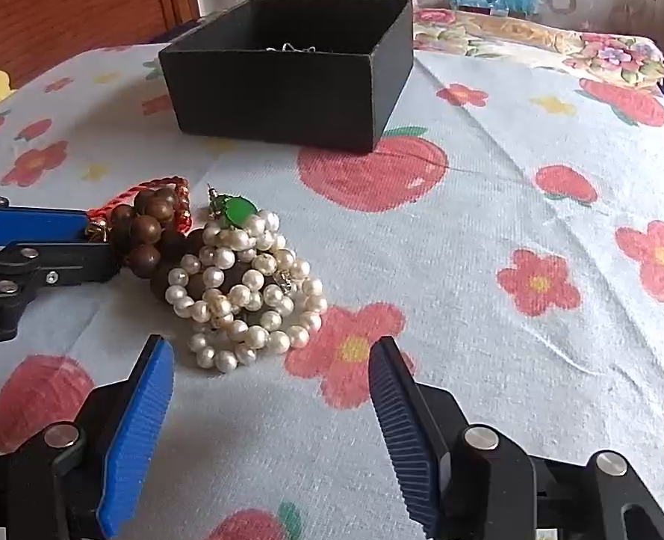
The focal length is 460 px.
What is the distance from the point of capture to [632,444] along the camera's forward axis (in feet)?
0.401

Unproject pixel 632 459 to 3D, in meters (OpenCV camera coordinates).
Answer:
(0.101, 0.063, 0.119)

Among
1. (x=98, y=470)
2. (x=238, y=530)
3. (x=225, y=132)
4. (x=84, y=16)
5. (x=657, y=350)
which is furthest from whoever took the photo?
(x=84, y=16)

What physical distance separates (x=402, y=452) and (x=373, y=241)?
0.114 metres

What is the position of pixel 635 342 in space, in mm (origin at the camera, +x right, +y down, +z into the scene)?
(119, 30, 149)

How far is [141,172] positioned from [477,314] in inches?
7.74

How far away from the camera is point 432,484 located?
0.254 ft

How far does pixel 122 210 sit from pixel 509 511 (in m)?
0.199

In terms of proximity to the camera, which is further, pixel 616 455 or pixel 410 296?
pixel 410 296

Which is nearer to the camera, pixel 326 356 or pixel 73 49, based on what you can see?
pixel 326 356

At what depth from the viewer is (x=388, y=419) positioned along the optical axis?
105 mm

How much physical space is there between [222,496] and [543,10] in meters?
2.172

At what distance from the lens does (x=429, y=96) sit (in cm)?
28.8

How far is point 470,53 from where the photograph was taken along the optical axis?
3.475 feet

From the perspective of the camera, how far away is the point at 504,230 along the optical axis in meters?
0.196

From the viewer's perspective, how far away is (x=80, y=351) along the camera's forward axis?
16.0 cm

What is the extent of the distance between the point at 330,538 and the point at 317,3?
1.070 ft

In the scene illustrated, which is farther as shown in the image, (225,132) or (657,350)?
(225,132)

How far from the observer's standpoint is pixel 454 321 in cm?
16.4

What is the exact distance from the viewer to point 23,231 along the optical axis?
0.170 m

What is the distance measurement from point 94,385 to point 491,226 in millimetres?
176

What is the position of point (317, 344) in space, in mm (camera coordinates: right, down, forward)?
(-5, 26, 161)

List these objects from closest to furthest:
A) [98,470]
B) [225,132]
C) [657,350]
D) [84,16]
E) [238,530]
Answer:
[98,470]
[238,530]
[657,350]
[225,132]
[84,16]
